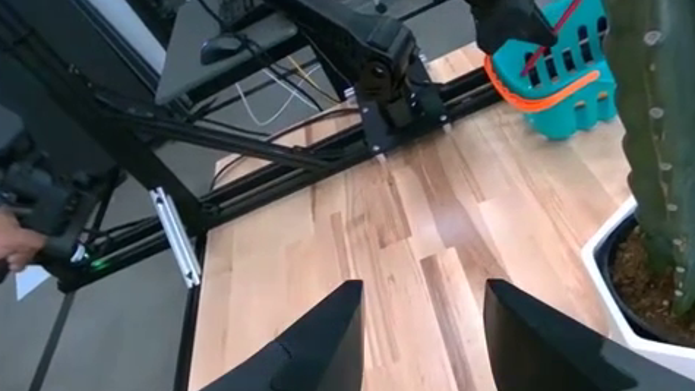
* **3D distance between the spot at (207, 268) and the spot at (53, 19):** 272.3 centimetres
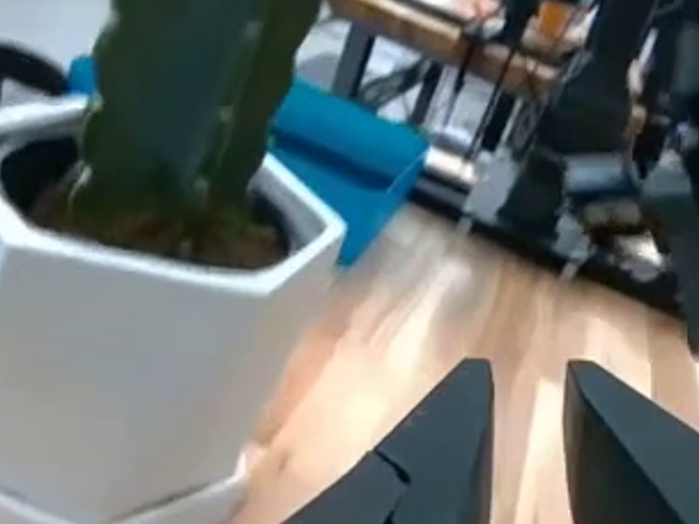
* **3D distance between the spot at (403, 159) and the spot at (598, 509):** 64.1 centimetres
